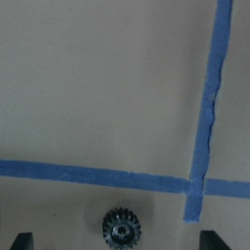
Question: Estimate the sideways and vertical offset of the bearing gear @ x=122, y=230 from the gripper's line of sight. (Unit: centimetres)
Answer: right 0.4 cm / up 0.4 cm

